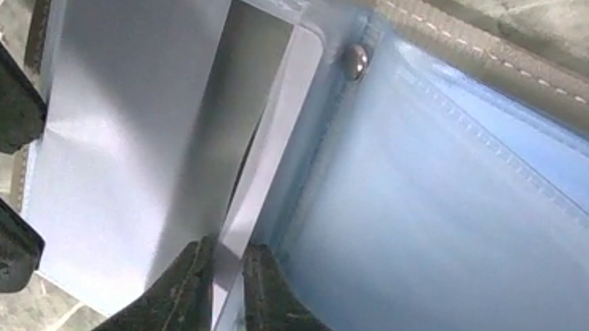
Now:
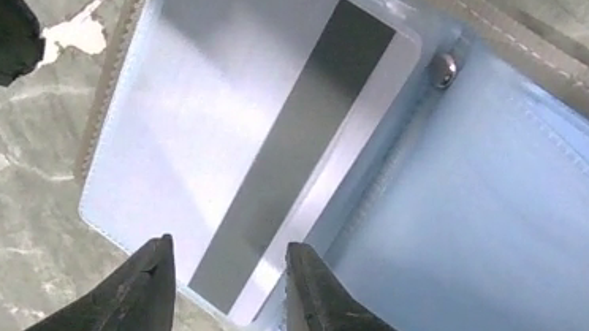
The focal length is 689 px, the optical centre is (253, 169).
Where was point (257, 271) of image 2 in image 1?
hidden
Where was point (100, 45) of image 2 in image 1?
hidden
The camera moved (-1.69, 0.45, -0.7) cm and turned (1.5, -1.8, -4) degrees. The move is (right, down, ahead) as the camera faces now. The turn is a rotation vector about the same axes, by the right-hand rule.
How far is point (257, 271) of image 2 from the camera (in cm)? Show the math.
Same point in image 1: hidden, so can't triangulate
Depth ~ 16.4 cm
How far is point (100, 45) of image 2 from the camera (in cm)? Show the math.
Same point in image 1: hidden, so can't triangulate
Depth ~ 19.9 cm
